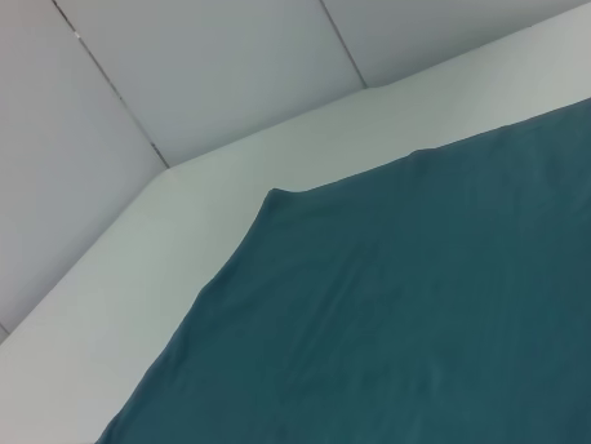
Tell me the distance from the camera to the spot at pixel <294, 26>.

around 1032 mm

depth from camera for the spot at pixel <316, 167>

around 892 mm

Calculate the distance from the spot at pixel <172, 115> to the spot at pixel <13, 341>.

around 420 mm

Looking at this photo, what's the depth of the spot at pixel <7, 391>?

around 835 mm

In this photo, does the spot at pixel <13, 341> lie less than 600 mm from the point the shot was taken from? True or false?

false

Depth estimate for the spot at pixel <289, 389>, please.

around 543 mm

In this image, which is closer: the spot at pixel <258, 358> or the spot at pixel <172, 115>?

the spot at pixel <258, 358>

